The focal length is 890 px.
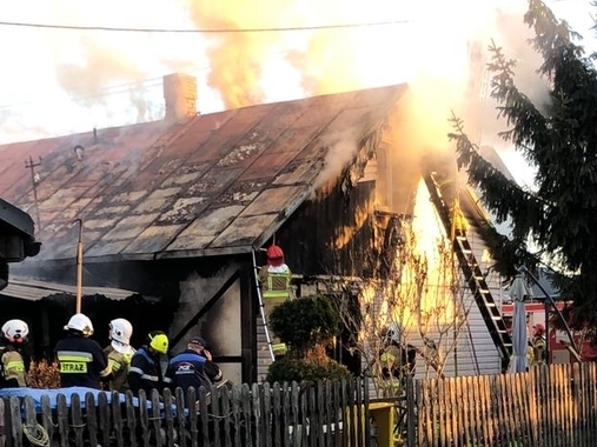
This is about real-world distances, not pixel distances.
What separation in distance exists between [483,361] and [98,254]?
8.26 metres

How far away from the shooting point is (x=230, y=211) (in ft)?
42.3

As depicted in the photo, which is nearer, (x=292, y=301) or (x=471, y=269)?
(x=292, y=301)

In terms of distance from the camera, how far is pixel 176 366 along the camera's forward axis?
7.48 meters

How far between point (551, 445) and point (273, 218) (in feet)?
15.4

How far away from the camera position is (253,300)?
40.1 feet

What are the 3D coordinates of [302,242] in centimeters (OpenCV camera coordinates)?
(5, 29, 1342)

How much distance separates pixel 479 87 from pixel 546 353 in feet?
15.4

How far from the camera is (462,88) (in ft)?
49.0

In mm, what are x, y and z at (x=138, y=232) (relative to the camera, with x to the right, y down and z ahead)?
(-2383, 131, 13238)

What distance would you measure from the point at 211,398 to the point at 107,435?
0.97 meters

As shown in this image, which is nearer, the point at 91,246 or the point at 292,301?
the point at 292,301

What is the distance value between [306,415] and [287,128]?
28.9 feet

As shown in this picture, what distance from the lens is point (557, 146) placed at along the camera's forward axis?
38.7ft

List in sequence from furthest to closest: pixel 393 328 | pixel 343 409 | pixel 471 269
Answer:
1. pixel 471 269
2. pixel 393 328
3. pixel 343 409

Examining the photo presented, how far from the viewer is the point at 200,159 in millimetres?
15158

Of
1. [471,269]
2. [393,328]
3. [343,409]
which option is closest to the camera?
[343,409]

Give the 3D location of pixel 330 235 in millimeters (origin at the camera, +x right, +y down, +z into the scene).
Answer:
(496, 193, 13911)

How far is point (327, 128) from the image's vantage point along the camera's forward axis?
14.3 m

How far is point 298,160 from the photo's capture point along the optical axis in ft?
44.9

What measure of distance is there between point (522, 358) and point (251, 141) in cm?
576

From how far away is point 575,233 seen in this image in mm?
11891

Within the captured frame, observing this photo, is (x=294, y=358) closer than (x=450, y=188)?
Yes
